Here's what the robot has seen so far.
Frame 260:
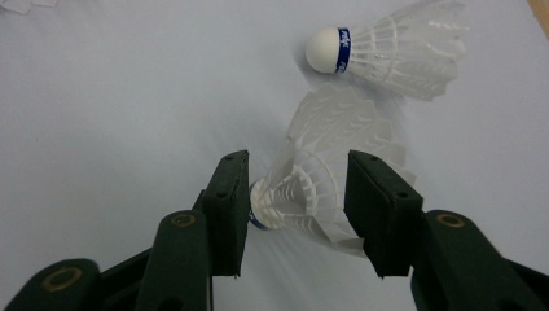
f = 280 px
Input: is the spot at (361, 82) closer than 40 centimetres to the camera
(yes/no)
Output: Yes.
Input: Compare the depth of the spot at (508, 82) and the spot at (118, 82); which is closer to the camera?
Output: The spot at (118, 82).
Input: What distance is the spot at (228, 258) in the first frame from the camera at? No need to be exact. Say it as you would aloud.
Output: Seven centimetres.
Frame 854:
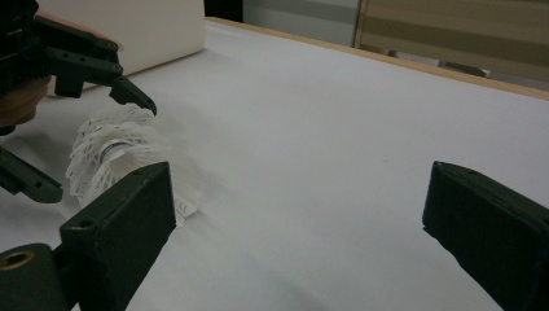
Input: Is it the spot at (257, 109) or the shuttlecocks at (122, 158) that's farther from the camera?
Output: The spot at (257, 109).
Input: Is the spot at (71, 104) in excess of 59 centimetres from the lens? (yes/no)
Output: No.
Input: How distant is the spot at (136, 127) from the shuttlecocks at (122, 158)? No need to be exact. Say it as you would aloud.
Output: Two centimetres.
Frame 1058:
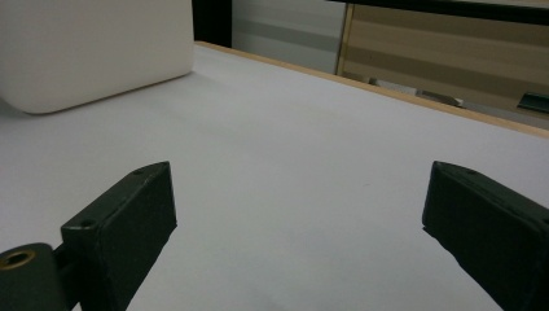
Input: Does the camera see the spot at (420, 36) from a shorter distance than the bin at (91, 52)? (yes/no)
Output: No.
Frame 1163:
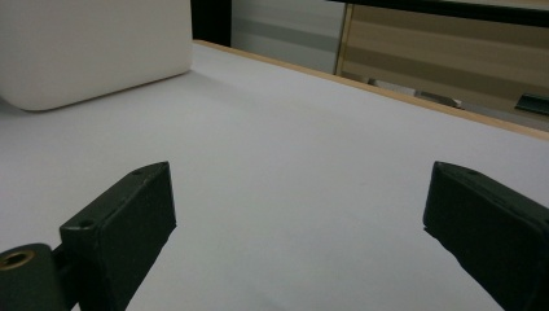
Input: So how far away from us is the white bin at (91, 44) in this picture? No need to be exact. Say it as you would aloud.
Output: Thirty-one centimetres.
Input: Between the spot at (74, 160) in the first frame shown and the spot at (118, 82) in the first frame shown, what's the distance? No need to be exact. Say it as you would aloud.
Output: Four centimetres.
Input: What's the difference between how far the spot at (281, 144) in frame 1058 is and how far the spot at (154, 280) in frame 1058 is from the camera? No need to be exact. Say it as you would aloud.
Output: Thirteen centimetres.
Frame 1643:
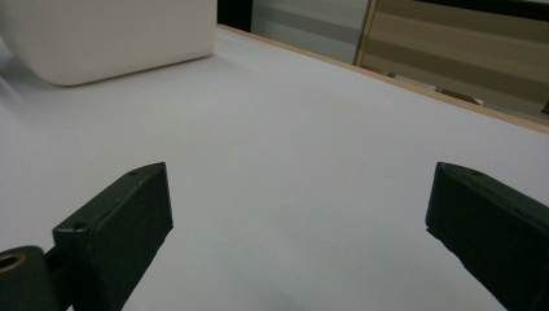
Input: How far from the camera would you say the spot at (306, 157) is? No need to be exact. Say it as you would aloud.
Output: Twenty-five centimetres.
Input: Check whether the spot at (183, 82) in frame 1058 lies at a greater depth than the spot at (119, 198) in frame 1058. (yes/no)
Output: Yes.
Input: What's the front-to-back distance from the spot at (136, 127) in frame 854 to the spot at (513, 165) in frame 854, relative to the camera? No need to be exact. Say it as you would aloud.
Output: Six centimetres.
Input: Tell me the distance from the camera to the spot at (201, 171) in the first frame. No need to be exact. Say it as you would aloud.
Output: Fifteen centimetres.
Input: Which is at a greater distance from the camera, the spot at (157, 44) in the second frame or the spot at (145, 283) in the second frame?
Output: The spot at (157, 44) in the second frame.
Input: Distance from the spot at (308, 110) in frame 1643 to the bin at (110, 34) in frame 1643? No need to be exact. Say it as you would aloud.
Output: Twenty-four centimetres.
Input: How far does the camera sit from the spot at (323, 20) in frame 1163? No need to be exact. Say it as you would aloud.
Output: One hundred forty-three centimetres.
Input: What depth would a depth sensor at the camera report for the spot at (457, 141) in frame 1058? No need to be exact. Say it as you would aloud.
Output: Thirty-one centimetres.
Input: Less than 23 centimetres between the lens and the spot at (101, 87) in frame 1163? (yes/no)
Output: No.
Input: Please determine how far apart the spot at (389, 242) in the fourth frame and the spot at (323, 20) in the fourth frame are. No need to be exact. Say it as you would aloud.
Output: One hundred forty-six centimetres.
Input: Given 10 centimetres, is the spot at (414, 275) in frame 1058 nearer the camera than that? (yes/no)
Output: No.
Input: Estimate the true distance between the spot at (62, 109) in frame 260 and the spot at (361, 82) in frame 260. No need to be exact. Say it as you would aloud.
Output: Seventeen centimetres.
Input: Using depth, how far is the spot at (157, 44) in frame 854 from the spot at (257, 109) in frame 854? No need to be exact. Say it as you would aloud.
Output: Eighteen centimetres.
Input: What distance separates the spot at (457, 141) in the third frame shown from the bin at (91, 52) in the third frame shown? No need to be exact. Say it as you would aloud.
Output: Forty-three centimetres.
